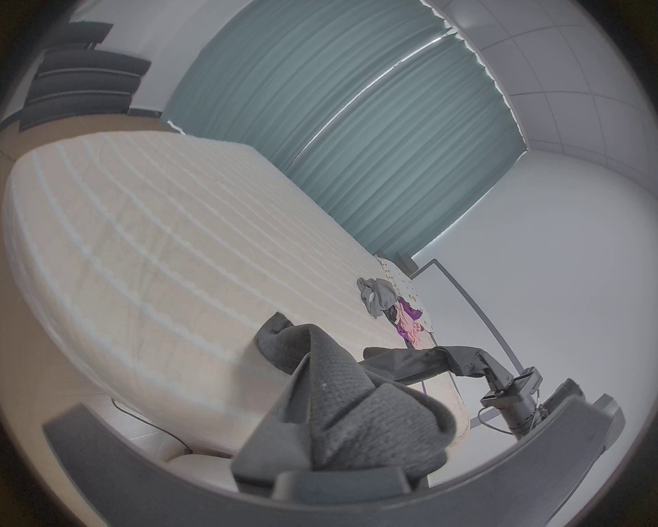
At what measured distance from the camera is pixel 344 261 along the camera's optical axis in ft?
3.066

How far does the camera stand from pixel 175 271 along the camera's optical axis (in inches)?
9.64

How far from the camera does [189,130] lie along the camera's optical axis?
128.7cm

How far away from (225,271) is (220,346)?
0.154 metres

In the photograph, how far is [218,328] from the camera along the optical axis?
0.249m

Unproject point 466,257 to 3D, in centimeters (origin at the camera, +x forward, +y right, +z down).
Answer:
(142.0, 131.1, -6.1)

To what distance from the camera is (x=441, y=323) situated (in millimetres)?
1239

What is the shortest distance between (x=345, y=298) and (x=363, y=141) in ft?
4.917

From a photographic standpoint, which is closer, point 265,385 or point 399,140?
point 265,385

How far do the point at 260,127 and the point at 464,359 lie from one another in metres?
1.997

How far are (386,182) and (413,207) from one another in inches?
16.56

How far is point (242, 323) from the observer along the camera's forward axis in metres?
0.288

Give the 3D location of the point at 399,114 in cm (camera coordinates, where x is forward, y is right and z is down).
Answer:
(126.8, 65.0, -137.6)

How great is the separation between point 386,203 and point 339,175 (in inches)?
21.95

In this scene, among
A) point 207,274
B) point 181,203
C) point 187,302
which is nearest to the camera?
point 187,302

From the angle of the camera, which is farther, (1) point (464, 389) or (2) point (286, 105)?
(2) point (286, 105)

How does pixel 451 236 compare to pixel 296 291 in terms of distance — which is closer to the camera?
pixel 296 291

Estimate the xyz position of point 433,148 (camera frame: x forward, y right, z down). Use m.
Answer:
(1.414, 1.036, -1.138)

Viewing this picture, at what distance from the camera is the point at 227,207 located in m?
0.468

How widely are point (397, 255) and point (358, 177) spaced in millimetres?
1025

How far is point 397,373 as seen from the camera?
0.190m

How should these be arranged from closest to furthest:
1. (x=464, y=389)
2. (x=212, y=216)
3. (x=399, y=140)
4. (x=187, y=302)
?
(x=187, y=302)
(x=212, y=216)
(x=464, y=389)
(x=399, y=140)

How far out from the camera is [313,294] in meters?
0.519
